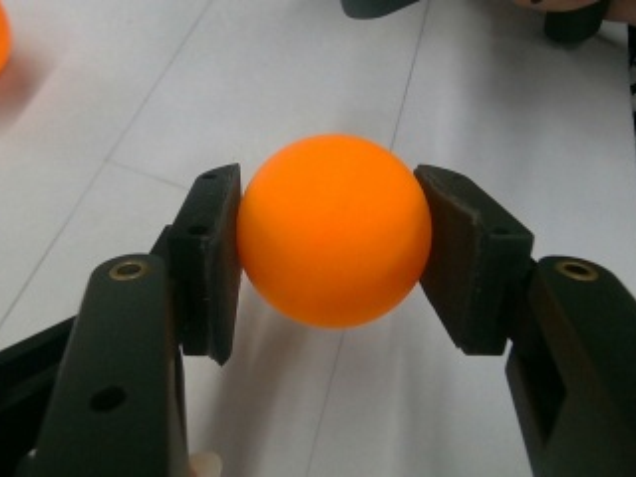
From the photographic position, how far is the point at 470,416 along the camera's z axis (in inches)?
5.14

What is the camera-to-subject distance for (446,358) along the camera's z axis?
0.449 feet

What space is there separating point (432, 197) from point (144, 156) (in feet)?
0.33

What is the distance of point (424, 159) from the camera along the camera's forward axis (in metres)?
0.17

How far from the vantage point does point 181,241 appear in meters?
0.07

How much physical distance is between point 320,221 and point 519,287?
0.04 meters

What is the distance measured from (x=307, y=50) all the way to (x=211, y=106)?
0.05 meters

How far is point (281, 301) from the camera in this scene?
0.255 ft

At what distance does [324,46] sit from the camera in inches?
7.41

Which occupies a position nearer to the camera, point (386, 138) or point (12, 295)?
point (12, 295)

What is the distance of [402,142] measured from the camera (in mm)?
172

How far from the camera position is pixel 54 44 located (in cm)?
15.8

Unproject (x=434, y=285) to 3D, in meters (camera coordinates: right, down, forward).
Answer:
(0.025, 0.010, 0.094)

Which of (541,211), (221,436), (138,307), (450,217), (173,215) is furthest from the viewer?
(541,211)

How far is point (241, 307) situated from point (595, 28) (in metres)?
0.21

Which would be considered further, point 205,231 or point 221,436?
point 221,436

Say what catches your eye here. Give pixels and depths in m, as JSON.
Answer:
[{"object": "smooth orange ball", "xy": [332, 231], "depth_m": 0.070}]

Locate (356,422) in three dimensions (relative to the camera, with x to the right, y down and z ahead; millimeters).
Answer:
(11, 52, 123)
